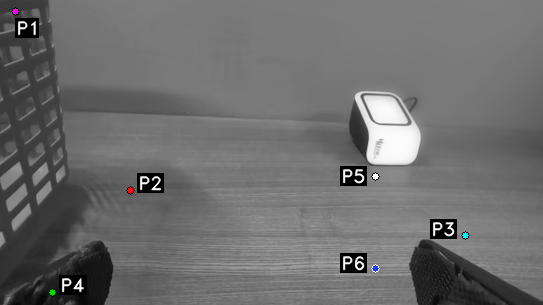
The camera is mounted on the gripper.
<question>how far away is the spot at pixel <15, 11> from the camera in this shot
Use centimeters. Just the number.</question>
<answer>23.0</answer>
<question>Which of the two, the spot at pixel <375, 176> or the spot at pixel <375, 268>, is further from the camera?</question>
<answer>spot at pixel <375, 176></answer>
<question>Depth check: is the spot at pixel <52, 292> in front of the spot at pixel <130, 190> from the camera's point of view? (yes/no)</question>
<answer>Yes</answer>
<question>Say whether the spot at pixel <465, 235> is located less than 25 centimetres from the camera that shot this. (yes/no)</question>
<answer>No</answer>
